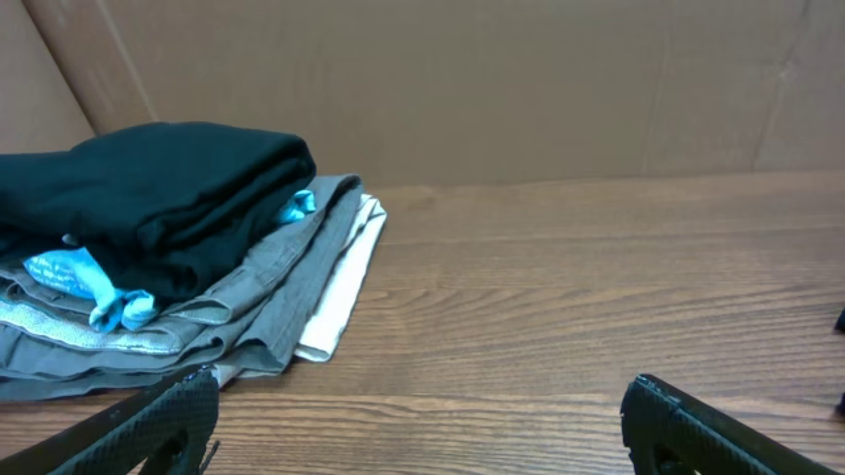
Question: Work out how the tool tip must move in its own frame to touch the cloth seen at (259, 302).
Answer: Left by 12.3 centimetres, down by 11.2 centimetres, forward by 19.6 centimetres.

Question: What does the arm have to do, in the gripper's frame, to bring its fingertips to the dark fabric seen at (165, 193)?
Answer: Left by 19.3 centimetres, down by 3.7 centimetres, forward by 22.9 centimetres.

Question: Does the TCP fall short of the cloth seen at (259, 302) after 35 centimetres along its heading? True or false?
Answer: False.

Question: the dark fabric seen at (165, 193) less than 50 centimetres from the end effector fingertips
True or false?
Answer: True.

